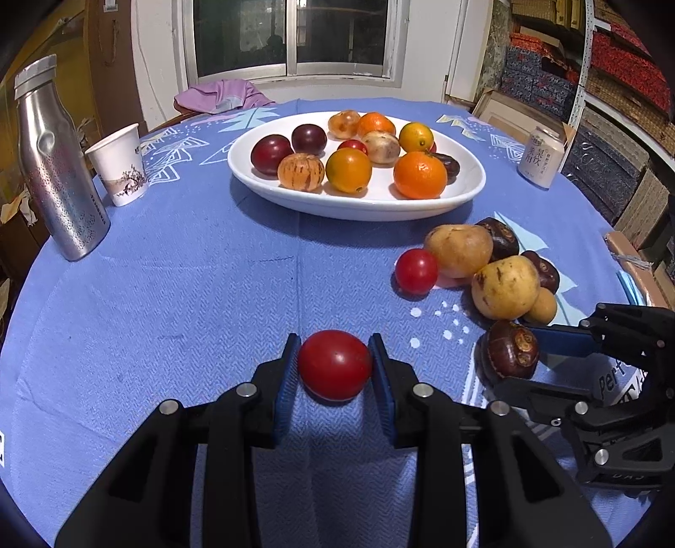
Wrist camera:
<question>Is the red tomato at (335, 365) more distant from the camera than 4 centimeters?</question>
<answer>yes</answer>
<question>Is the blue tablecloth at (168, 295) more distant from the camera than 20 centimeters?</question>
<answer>no</answer>
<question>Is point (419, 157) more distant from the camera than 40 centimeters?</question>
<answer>no</answer>
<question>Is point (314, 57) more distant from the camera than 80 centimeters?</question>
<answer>yes</answer>
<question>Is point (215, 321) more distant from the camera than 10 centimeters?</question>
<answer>yes</answer>
